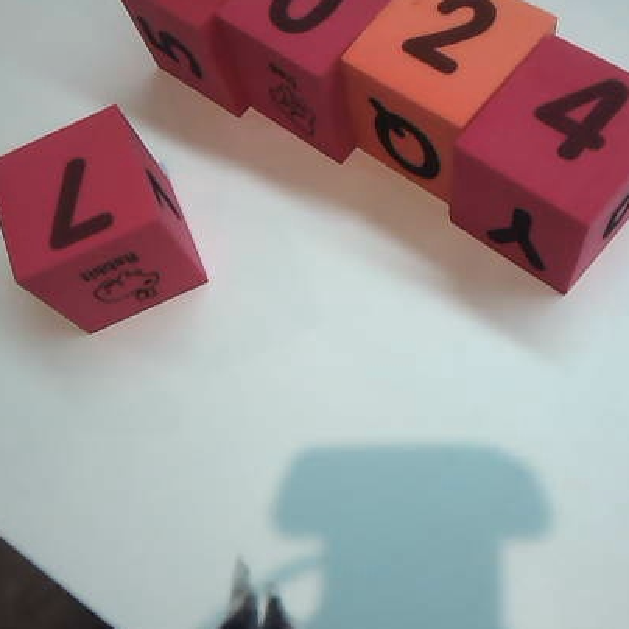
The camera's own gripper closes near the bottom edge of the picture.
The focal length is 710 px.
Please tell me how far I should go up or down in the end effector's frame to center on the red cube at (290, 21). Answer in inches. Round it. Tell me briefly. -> You'd move 2 inches up.
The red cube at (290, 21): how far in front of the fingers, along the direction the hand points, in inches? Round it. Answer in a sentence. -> To be level with the red cube at (290, 21), the gripper must still advance 8 inches.
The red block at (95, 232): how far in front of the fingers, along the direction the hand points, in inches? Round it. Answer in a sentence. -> To be level with the red block at (95, 232), the gripper must still advance 6 inches.
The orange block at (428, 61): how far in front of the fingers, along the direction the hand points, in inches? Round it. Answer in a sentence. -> To be level with the orange block at (428, 61), the gripper must still advance 7 inches.
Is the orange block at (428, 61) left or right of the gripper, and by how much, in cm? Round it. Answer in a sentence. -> Seen from the wrist camera, the orange block at (428, 61) is offset from the fingertips by 4 centimetres right.
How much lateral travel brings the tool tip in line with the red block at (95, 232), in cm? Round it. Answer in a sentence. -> The left/right displacement of the red block at (95, 232) relative to the tool tip is 7 centimetres left.
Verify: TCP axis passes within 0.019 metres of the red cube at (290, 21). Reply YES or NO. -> NO
